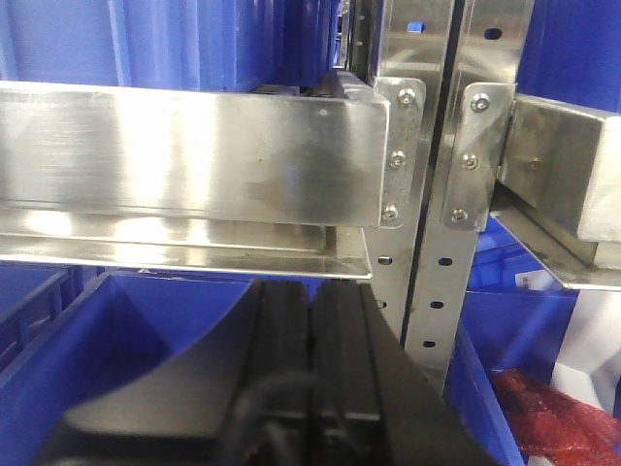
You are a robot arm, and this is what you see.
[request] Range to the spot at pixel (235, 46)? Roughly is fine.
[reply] Approx. 32 cm.
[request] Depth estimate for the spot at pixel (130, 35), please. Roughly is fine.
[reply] Approx. 26 cm.
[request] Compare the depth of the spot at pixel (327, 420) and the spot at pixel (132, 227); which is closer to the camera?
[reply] The spot at pixel (327, 420).
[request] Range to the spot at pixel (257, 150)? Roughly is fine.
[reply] Approx. 26 cm.
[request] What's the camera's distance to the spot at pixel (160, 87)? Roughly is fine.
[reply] Approx. 26 cm.
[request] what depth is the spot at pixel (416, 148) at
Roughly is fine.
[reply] Approx. 39 cm.
